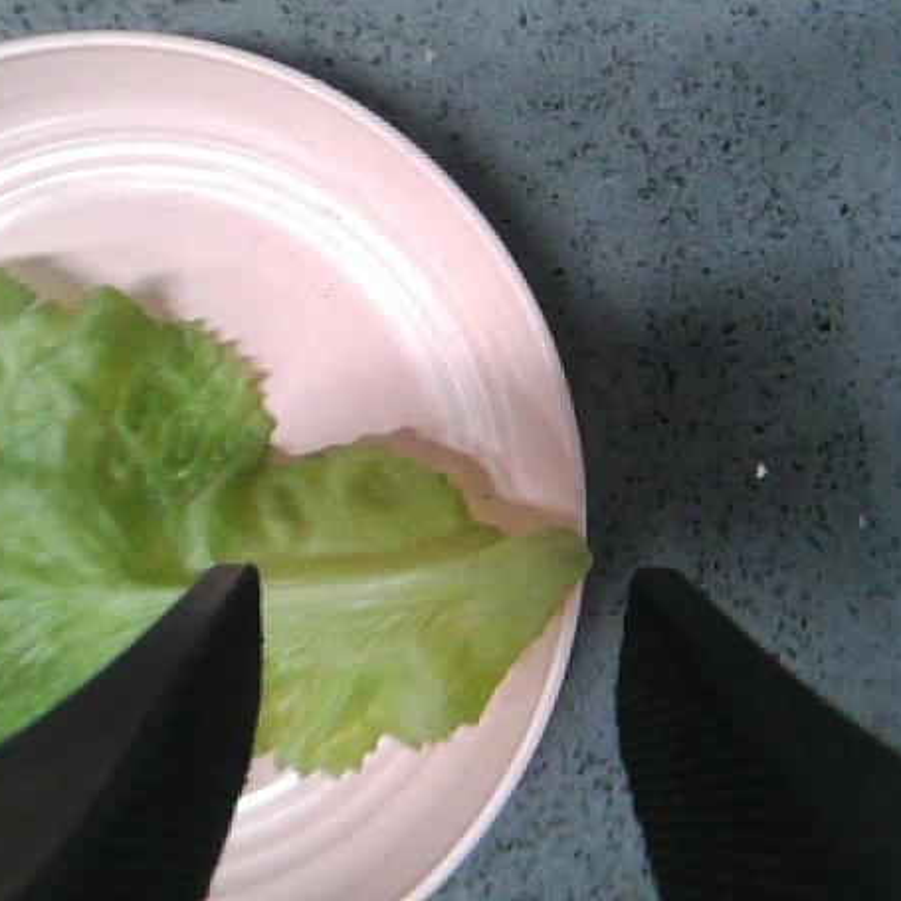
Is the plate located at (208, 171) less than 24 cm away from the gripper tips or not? Yes
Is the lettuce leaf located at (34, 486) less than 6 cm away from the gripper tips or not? No
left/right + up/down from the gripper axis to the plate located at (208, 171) 5.1 cm to the left / 3.9 cm up
